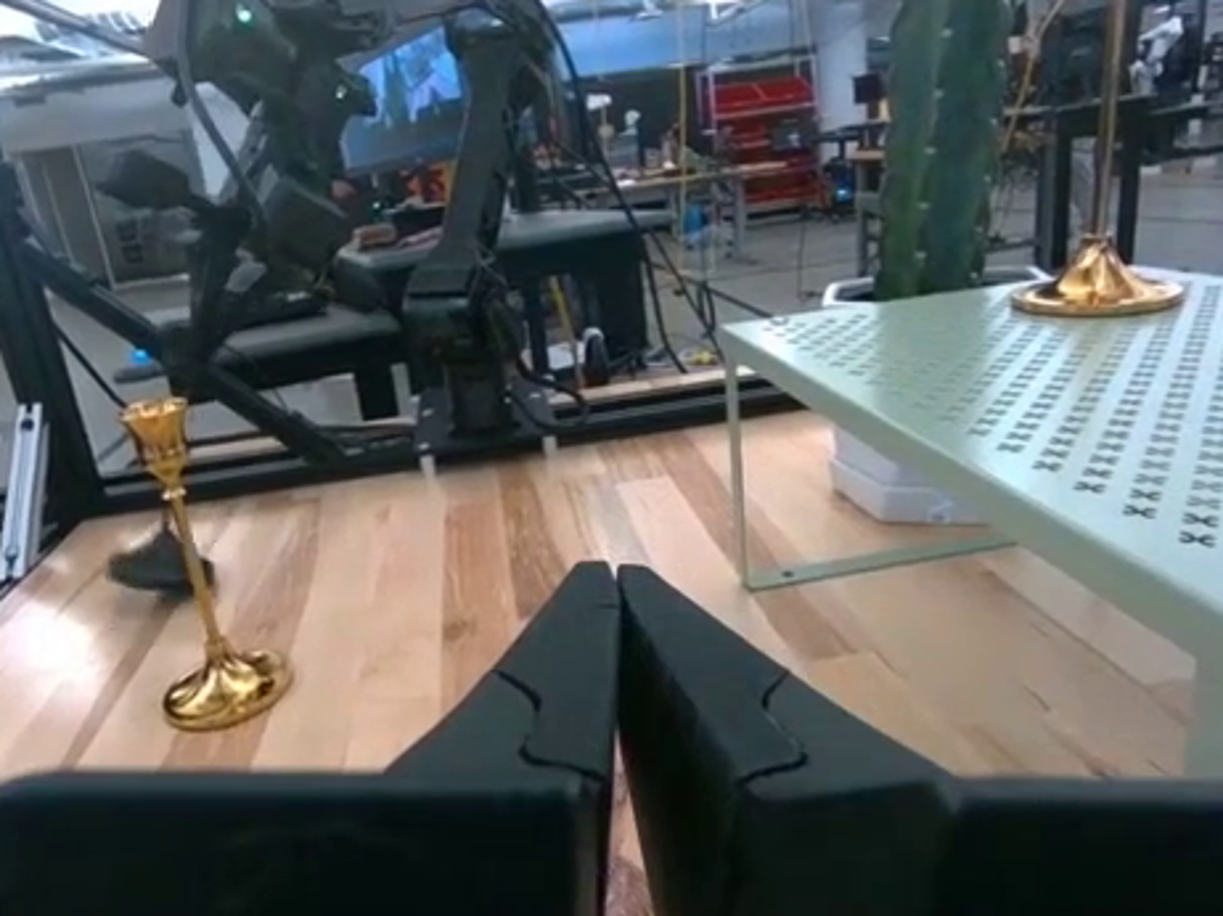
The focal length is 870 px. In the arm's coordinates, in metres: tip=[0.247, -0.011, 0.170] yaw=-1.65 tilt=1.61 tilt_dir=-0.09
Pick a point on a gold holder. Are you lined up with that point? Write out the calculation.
Gold holder: at (228, 689)
Where the gripper would land if lowered vertically: below the image
Offset right in the image ≈ -0.189 m
Offset up in the image ≈ 0.285 m
Image right, in the arm's axes = (cos(yaw), sin(yaw)) = (cos(-1.65), sin(-1.65)) = (-0.079, -0.997)
Image up, in the arm's axes = (-sin(yaw), cos(yaw)) = (0.997, -0.079)
Move = offset right × image right + offset up × image up = -0.189 × (-0.079, -0.997) + 0.285 × (0.997, -0.079) = (0.299, 0.166) m
Target = tip + move = (0.247, -0.011) + (0.299, 0.166) = (0.546, 0.155) m
Length of the move = √(0.299² + 0.166²) = 0.342 m
Lined up (within 0.02 m)? 0.342 ≥ 0.02, so no
